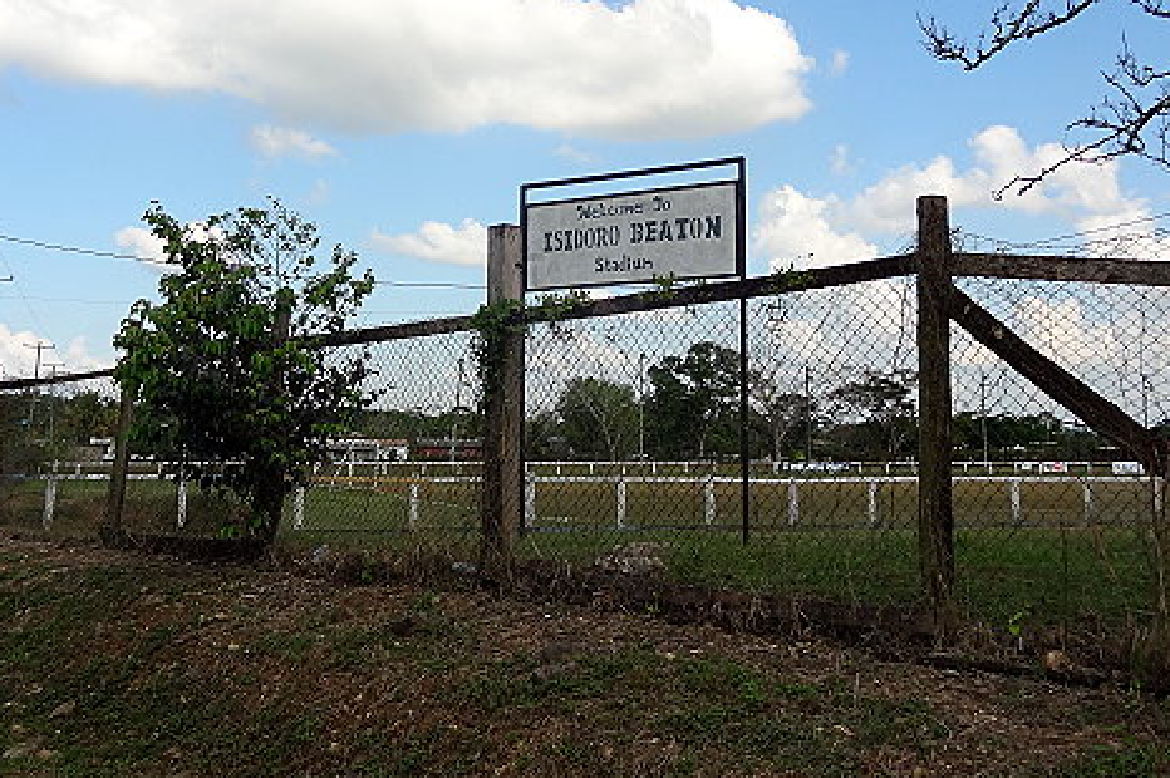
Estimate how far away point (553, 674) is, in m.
5.275
